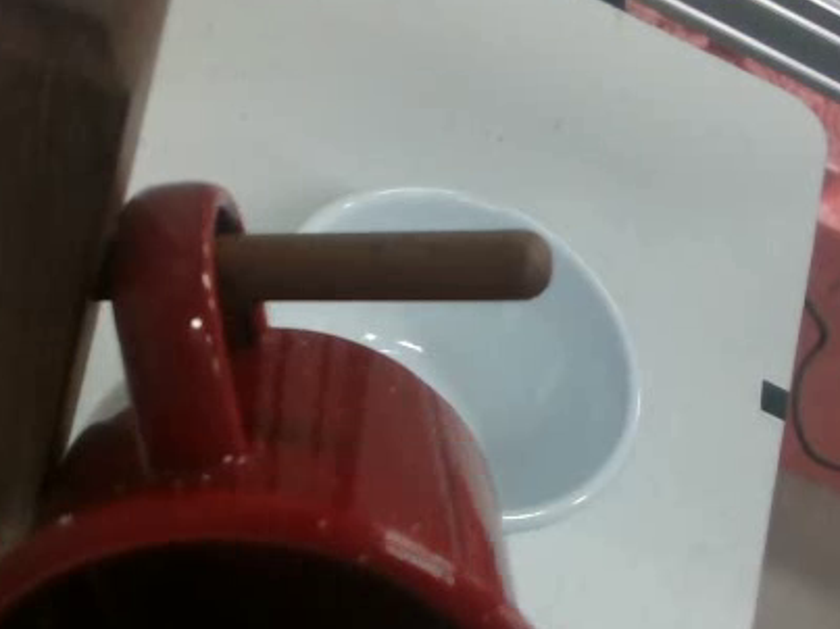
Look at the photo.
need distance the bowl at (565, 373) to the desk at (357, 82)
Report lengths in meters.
roughly 0.190 m
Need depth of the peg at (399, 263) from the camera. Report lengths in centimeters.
The camera is 16.0 cm from the peg at (399, 263).
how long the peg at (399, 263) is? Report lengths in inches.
around 1.7 in
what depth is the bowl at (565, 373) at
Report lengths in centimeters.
Somewhere near 47.4 cm.
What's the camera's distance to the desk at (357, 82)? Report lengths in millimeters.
It's roughly 576 mm from the lens.
